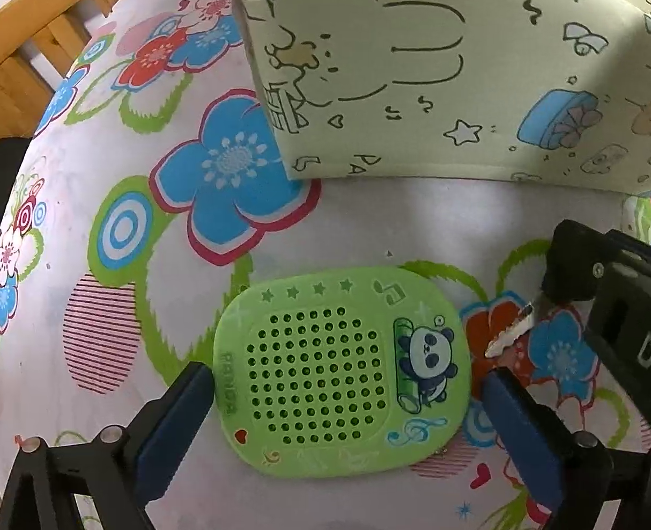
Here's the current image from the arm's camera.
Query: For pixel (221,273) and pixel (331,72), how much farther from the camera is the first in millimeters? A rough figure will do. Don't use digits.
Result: Fifty-three millimetres
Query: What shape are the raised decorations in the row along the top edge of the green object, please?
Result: They are shaped like stars.
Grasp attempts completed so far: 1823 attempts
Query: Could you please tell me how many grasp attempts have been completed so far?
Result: So far, 1823 grasp attempts have been completed.
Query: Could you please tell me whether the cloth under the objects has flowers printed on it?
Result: Yes, the cloth has flowers printed on it.
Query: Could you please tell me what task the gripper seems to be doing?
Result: The gripper seems to be reaching to pick up the green object with a panda on it.
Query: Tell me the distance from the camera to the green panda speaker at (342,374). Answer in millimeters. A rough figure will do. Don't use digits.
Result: One hundred four millimetres
